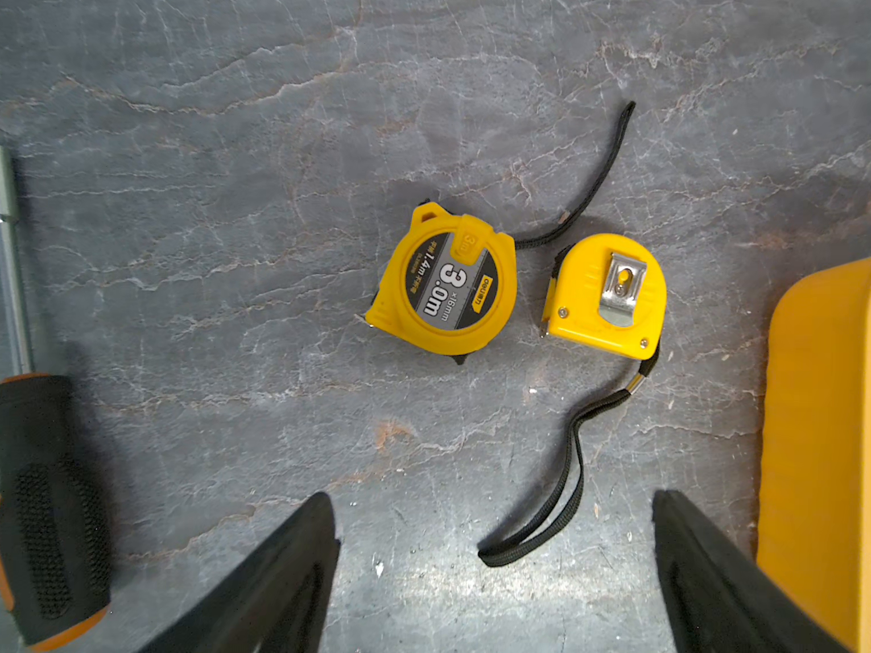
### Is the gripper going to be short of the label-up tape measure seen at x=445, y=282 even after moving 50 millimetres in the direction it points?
Yes.

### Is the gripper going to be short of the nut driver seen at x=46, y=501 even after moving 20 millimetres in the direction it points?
Yes.

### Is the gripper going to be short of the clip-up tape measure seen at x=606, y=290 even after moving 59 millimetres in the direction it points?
Yes.

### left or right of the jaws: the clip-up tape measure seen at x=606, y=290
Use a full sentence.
To line up with the clip-up tape measure seen at x=606, y=290, the gripper must shift right.

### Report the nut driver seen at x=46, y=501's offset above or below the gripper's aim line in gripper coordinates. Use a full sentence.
For the arm to point straight at the nut driver seen at x=46, y=501, its up/down shift in the gripper's frame is 40 millimetres down.

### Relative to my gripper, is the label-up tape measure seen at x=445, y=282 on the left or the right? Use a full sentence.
To line up with the label-up tape measure seen at x=445, y=282, the gripper must shift left.

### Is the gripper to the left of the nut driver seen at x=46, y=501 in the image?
No.

